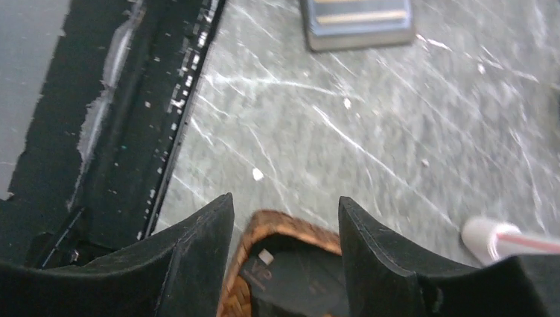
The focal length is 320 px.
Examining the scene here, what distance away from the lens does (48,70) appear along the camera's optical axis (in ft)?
0.934

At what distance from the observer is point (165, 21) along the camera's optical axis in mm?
296

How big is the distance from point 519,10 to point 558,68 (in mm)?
71

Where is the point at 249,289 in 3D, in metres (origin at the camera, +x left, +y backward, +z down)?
(0.027, -0.285, 0.116)

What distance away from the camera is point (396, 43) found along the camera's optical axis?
30.7 centimetres

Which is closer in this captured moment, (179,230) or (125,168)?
(179,230)

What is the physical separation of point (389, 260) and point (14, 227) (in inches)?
12.64

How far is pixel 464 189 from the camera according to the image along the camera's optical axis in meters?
0.304

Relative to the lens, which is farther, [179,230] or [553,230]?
[553,230]

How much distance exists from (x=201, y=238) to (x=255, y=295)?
0.672 feet

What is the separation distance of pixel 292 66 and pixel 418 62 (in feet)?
0.406

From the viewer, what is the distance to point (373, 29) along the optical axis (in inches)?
11.79

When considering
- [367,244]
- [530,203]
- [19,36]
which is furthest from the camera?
[530,203]

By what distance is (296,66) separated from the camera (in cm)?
30.1

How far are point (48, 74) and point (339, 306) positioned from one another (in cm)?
32.4

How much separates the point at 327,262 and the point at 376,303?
21.8cm

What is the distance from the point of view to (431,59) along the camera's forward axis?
30.9 cm

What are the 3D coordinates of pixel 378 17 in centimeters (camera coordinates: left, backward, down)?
(-9.2, -29.6, -13.0)

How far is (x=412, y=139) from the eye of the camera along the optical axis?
0.304 meters

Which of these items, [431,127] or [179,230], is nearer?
[179,230]

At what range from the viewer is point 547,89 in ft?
1.031

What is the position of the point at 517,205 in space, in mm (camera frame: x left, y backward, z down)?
(-237, -307, 47)

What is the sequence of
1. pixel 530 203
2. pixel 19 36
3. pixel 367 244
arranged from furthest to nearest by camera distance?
pixel 530 203
pixel 19 36
pixel 367 244
